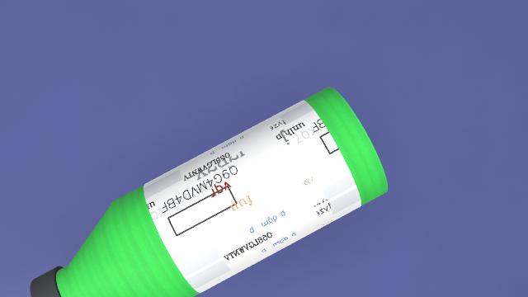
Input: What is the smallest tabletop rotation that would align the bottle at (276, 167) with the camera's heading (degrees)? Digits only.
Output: 62
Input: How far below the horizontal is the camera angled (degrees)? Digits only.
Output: 85
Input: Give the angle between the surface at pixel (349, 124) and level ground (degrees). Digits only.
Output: 14
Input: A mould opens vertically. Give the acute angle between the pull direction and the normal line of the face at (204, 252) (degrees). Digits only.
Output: 25
